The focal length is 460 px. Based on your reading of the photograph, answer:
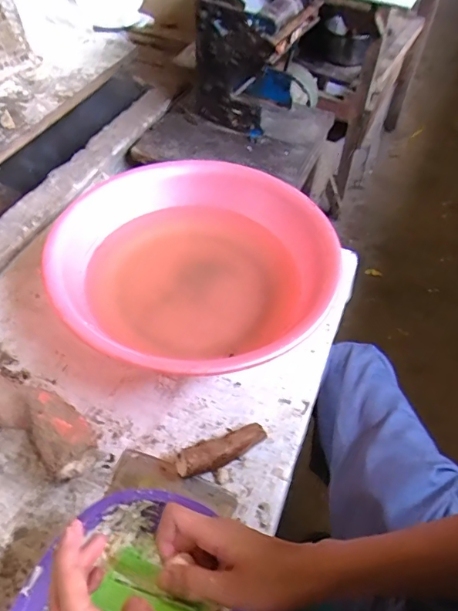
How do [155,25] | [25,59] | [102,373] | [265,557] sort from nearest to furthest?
[265,557], [102,373], [25,59], [155,25]

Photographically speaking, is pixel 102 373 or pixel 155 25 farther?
pixel 155 25

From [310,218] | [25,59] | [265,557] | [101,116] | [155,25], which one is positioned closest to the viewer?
[265,557]

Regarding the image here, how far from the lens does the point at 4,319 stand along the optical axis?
0.711 m

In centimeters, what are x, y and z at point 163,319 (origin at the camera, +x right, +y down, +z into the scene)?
(-10.0, 2.0, 69.9)

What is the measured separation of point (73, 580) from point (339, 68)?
1.467m

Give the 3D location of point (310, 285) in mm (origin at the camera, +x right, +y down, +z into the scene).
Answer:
(123, -30, 698)

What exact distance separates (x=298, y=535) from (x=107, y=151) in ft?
3.147

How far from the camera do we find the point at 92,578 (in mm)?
298

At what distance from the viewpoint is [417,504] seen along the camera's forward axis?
538 mm

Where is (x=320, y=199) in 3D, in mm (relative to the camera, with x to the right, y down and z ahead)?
(336, -389, 1693)

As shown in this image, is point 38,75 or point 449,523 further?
point 38,75

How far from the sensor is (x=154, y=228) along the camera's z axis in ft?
2.566

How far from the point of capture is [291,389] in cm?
65.6

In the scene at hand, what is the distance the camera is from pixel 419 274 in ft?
5.671

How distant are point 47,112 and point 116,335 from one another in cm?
64.3

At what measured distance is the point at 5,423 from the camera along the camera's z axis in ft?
1.898

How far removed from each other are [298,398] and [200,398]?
13.8 centimetres

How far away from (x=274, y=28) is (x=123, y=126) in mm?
402

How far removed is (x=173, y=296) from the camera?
720 millimetres

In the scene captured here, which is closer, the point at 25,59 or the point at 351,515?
the point at 351,515

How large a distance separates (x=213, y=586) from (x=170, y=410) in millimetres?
297

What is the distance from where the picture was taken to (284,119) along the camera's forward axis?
108.9 centimetres
